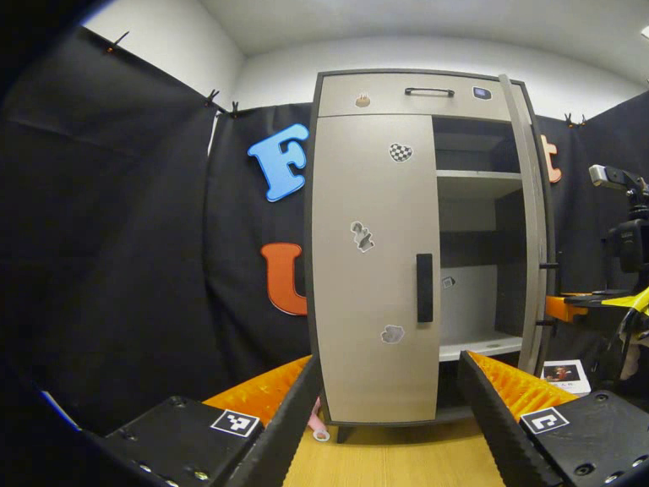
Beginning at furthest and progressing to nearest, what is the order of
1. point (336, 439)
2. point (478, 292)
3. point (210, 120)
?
point (210, 120)
point (478, 292)
point (336, 439)

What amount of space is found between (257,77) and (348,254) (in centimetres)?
163.8

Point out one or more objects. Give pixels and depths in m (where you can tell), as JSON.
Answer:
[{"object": "light wooden tabletop", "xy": [389, 482]}, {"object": "tall beige double-door shoe cabinet", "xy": [397, 101], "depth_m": 0.498}]

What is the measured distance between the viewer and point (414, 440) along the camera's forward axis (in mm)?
522

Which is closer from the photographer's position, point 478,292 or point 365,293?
point 365,293

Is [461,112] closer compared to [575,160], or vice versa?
[461,112]

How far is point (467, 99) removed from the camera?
47.2 cm

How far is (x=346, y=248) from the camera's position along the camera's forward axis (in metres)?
0.505

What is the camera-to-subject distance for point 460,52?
1.154 metres

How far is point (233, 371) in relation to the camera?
0.979 meters

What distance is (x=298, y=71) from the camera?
1372mm

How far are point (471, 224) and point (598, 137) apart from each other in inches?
34.69

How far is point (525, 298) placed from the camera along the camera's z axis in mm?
524

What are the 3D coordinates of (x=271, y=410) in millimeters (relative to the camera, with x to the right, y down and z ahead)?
(-27, 77, 91)

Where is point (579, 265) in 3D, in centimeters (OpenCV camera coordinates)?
(98.7, 10.4, 71.2)

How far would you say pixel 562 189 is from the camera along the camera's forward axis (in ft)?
2.461

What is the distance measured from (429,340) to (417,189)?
34.3 centimetres

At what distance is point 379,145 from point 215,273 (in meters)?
0.791
